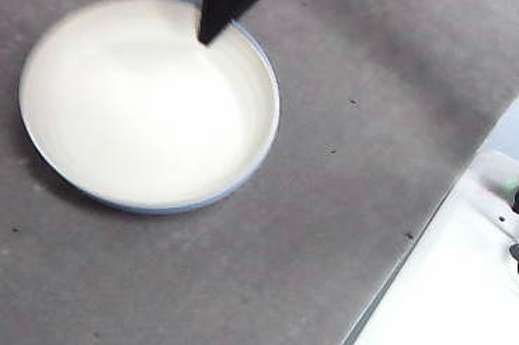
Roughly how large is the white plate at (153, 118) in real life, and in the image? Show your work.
Physical size ≈ 22.3 cm
Opposite edges: (34, 47), (262, 158)
Apparent size = √((262 − 34)² + (158 − 47)²) = 254 px
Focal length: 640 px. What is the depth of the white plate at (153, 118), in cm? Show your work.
Distance from the camera = focal length × physical size / apparent size = 640 × 22.3 / 254 = 56.2 cm
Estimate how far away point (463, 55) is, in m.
0.717
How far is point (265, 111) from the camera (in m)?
0.580
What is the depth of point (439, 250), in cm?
56.1
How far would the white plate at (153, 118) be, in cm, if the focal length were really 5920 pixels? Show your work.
Distance from the camera = focal length × physical size / apparent size = 5920 × 22.3 / 254 = 519.7 cm
